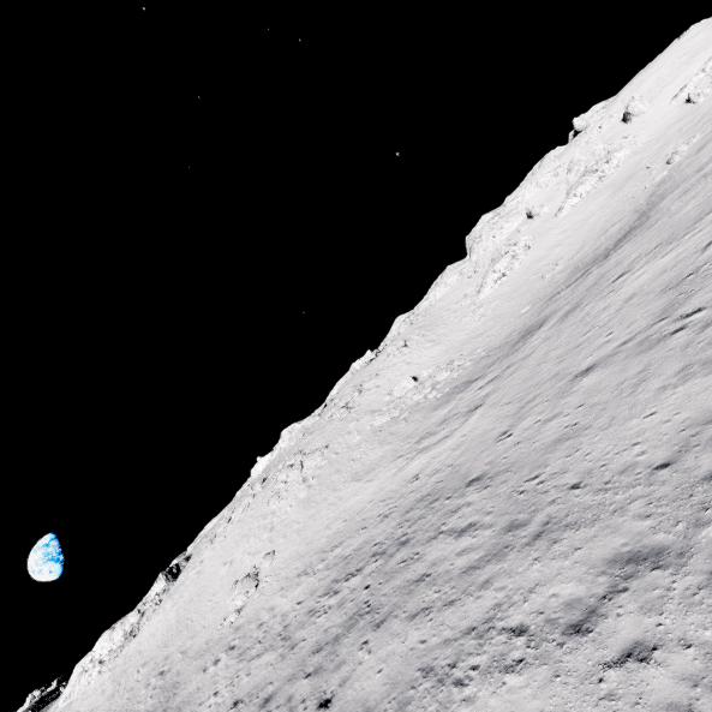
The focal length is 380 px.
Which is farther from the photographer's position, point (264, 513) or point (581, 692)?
point (264, 513)

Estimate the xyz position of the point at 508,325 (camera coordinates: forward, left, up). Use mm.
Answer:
(36054, -14389, 2843)

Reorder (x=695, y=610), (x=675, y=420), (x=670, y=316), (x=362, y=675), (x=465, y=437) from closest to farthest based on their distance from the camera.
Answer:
(x=695, y=610) < (x=675, y=420) < (x=362, y=675) < (x=670, y=316) < (x=465, y=437)

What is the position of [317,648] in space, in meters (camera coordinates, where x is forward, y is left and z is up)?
(14.42, 1.40, -10.75)

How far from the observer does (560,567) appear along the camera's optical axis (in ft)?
29.1

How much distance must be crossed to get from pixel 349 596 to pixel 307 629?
2.63 meters

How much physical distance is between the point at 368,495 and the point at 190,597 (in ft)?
70.2

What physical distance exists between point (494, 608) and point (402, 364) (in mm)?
37766

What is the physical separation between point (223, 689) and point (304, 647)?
6.46 meters

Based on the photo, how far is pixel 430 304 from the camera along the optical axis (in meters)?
65.1

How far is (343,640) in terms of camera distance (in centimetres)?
1333

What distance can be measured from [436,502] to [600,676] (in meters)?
10.4

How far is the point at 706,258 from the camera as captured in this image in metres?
16.1

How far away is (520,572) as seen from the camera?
31.5 feet

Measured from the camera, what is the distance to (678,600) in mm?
6517

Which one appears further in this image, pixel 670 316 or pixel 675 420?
pixel 670 316

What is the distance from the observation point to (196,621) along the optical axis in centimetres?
2951

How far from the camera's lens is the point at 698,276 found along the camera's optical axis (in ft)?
50.8

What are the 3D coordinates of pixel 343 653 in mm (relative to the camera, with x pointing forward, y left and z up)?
(12648, 373, -9586)

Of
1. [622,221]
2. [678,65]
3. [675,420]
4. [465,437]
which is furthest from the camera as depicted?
[678,65]

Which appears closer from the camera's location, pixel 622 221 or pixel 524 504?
pixel 524 504

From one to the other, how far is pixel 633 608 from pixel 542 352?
17.3 m

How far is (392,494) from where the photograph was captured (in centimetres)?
2261
